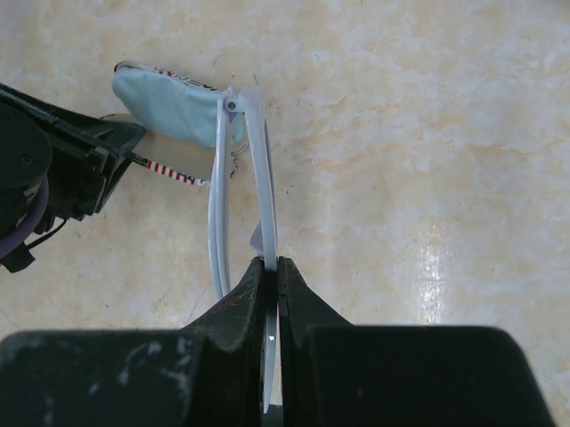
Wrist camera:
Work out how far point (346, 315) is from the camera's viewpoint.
33.9 cm

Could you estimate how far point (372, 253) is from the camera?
33.6 cm

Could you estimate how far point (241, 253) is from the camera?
36.3 cm

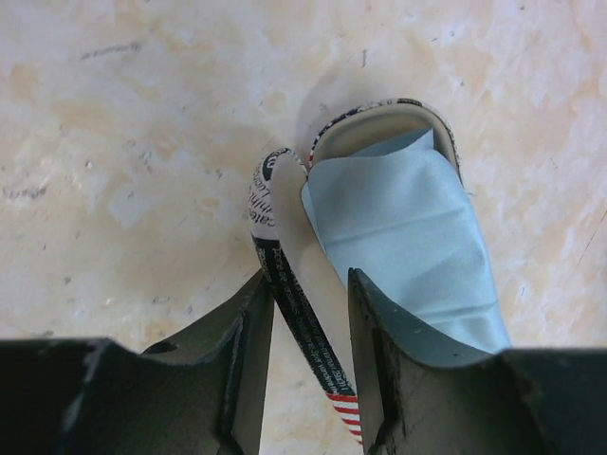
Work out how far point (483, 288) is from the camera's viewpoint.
15.5 cm

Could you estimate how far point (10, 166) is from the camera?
12.1 cm

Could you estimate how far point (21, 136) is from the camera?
12.0 cm

